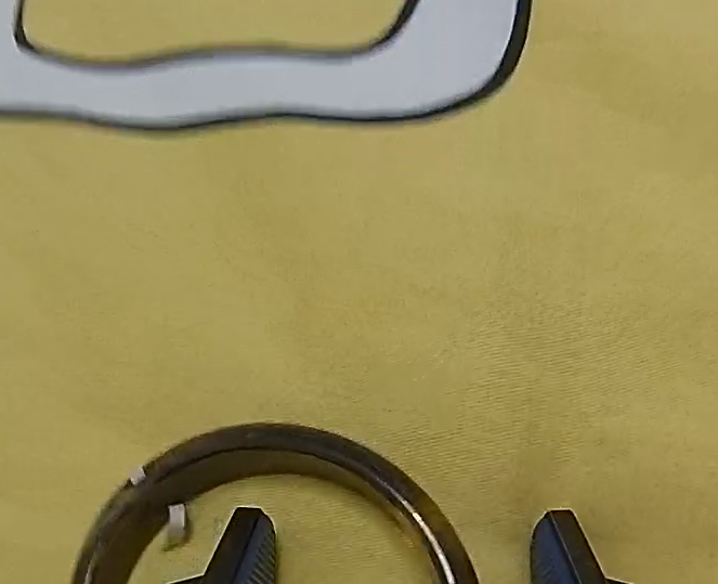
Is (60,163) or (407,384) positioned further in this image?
(60,163)

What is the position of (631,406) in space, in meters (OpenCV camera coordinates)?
(0.050, 0.021, 0.114)

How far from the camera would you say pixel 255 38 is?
0.185 metres

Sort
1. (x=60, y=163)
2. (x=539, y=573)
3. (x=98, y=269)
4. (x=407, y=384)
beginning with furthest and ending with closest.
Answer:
(x=60, y=163) → (x=98, y=269) → (x=407, y=384) → (x=539, y=573)

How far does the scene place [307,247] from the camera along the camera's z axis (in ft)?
0.475

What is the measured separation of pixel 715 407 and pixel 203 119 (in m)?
0.141

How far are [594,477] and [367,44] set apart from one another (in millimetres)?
126

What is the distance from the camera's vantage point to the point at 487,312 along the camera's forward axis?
0.129 m

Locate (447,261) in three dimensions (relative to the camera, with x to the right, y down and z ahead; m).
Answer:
(0.018, -0.006, 0.137)

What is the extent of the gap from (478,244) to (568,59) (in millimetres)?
62

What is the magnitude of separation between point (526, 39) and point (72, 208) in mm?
128

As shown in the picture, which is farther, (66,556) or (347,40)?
(347,40)

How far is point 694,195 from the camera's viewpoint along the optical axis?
0.437 ft

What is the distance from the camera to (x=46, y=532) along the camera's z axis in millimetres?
123

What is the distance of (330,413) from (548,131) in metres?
0.082

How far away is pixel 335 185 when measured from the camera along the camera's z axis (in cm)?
15.2

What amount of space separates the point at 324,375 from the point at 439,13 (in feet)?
0.359

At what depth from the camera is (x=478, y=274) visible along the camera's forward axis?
0.439 ft

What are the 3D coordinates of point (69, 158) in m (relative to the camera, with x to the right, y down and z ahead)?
(-0.082, -0.039, 0.176)

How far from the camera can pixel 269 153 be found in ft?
0.527

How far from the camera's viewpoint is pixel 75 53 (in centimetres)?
20.3

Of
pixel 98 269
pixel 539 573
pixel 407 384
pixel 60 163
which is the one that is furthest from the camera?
pixel 60 163

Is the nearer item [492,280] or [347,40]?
[492,280]
